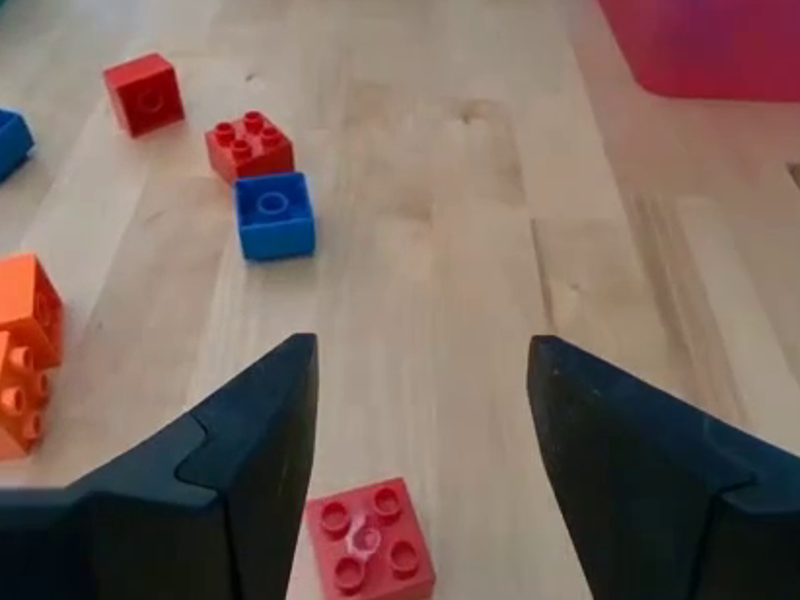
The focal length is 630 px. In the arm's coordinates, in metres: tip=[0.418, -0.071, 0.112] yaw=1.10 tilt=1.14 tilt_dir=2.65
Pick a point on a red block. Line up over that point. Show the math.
Red block: pixel (370, 540)
Spot straight below the gripper: (389, 571)
Offset right in the image: about -0.005 m
Offset up in the image: about 0.008 m
Image right, in the arm's axes = (cos(yaw), sin(yaw)) = (cos(1.10), sin(1.10)) = (0.454, 0.891)
Image up, in the arm's axes = (-sin(yaw), cos(yaw)) = (-0.891, 0.454)
Move = offset right * image right + offset up * image up = -0.005 * (0.454, 0.891) + 0.008 * (-0.891, 0.454) = (-0.009, -0.001) m
Target = tip + move = (0.418, -0.071) + (-0.009, -0.001) = (0.409, -0.072) m
Distance to move = sqrt((-0.009)^2 + (-0.001)^2) = 0.009 m
Lined up before the move (within 0.02 m)? 0.009 < 0.02, so yes
